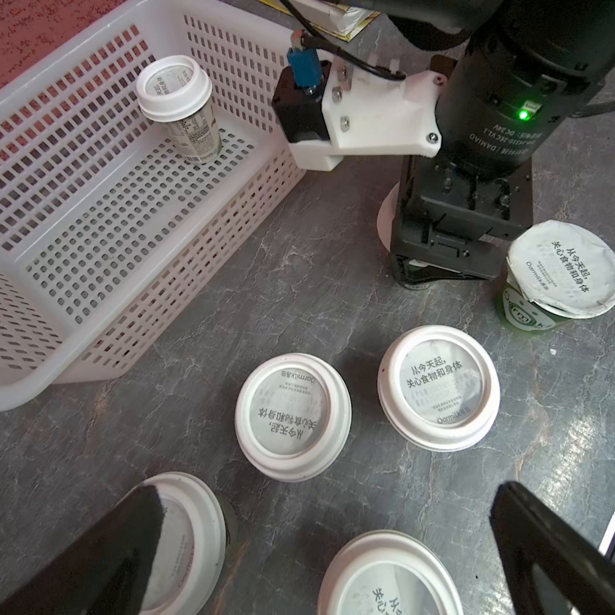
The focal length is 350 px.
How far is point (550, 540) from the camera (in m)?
0.072
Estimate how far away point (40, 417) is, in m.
0.301
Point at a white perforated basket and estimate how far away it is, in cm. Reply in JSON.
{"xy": [41, 238], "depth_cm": 37.0}
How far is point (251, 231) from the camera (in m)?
0.345
